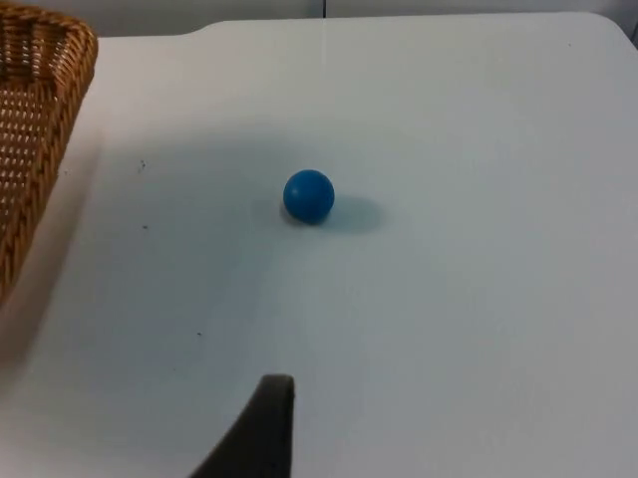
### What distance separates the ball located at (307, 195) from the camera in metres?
0.466

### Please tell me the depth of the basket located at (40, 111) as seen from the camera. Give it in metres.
0.507

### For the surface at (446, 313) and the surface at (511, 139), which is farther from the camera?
surface at (511, 139)

